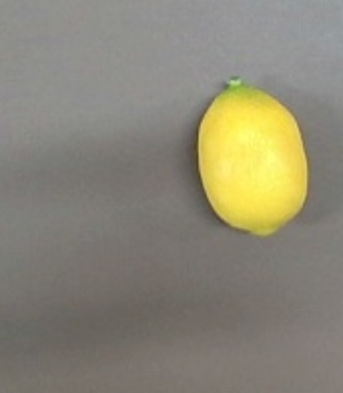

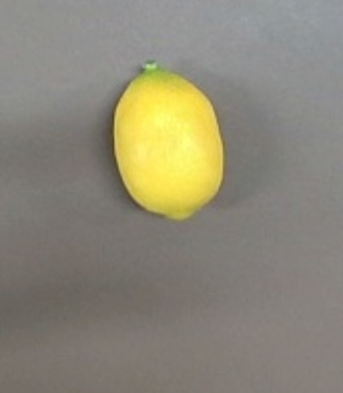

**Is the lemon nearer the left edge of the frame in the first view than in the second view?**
No

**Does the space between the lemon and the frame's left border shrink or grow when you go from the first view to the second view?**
Shrink

